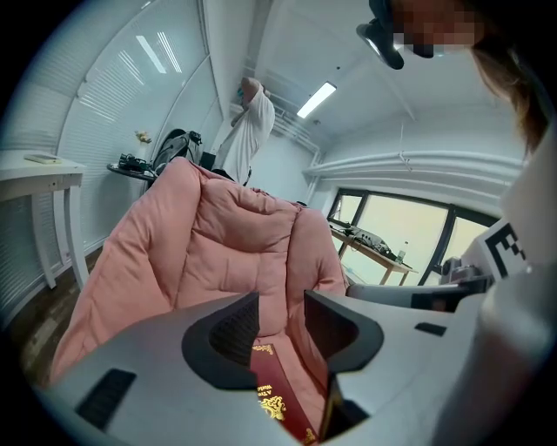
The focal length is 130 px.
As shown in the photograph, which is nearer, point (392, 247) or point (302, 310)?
point (302, 310)

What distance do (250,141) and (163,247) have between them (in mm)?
905

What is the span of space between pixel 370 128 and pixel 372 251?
8.944 ft

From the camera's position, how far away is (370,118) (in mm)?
1939

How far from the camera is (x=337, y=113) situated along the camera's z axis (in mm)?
2259

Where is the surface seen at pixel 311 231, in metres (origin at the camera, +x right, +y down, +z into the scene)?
(0.117, 0.020, 0.493)

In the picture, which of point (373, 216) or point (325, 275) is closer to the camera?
point (325, 275)

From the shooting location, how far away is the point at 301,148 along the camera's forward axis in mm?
3561

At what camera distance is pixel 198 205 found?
36.9 centimetres

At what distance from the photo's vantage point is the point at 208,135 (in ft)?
7.825

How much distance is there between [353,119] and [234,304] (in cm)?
360.0

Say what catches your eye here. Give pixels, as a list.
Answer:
- book (284, 405)

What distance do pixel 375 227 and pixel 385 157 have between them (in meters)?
1.251

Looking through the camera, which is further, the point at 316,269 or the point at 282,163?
the point at 282,163

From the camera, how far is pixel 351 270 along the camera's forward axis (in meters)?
2.271

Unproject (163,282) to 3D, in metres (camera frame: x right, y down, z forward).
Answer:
(-0.276, 0.133, 0.235)

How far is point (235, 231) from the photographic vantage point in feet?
1.314

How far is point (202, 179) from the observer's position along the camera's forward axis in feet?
1.249
